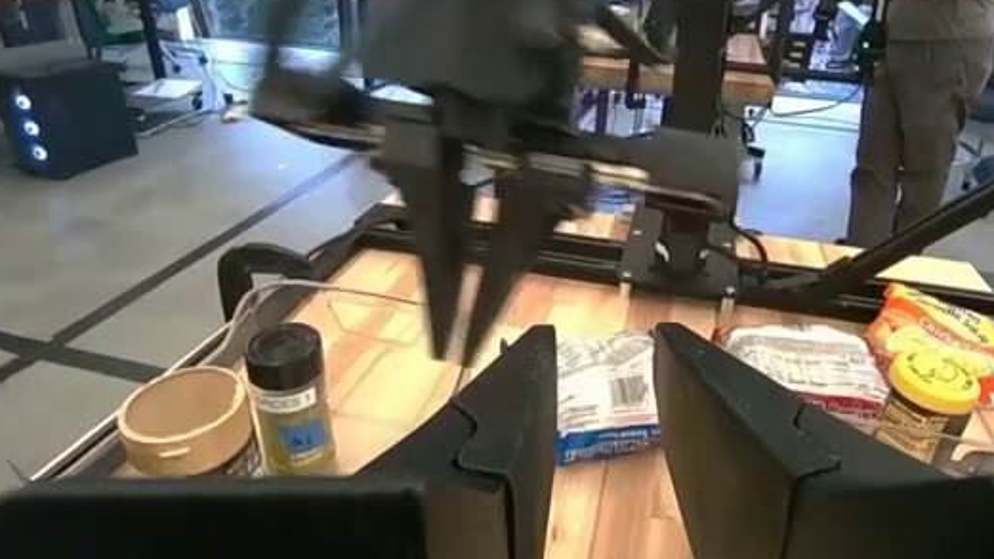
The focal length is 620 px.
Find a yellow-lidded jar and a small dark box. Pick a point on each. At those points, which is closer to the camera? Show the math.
Yellow-lidded jar: pixel (937, 390), depth ~ 37.1 cm
Small dark box: pixel (60, 102), depth ~ 296.0 cm
Comparison: 37.1 < 296.0
Closer to the camera: yellow-lidded jar
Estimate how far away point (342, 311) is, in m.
0.60
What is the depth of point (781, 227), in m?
2.79
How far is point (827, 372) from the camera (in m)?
0.48
